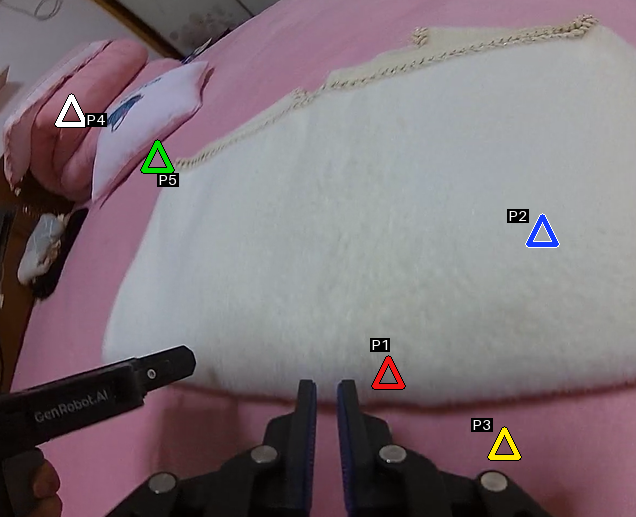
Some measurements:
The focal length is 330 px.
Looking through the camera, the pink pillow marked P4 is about 832 millimeters away.
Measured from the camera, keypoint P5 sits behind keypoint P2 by 553 millimeters.
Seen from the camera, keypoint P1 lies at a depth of 153 millimeters.
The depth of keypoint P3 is 113 millimeters.
